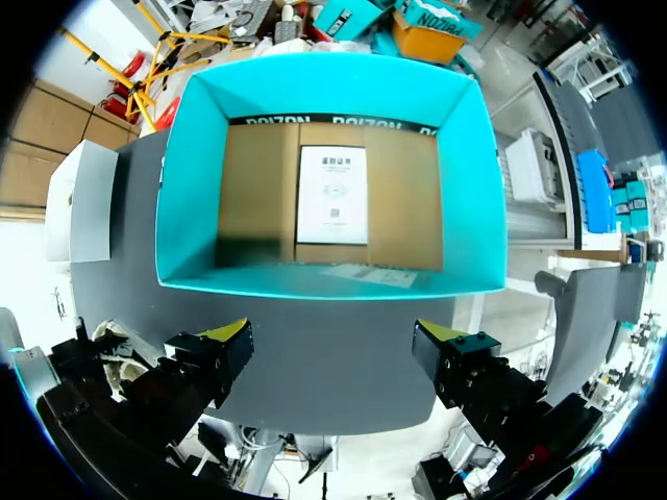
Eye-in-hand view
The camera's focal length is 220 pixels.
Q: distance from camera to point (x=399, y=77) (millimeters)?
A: 223 mm
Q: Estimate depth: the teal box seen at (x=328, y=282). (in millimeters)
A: 239 mm
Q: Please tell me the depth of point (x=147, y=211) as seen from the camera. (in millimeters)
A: 343 mm
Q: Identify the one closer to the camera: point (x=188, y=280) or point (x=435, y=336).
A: point (x=435, y=336)
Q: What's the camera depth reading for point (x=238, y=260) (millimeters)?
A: 341 mm
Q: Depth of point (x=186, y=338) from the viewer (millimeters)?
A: 69 mm
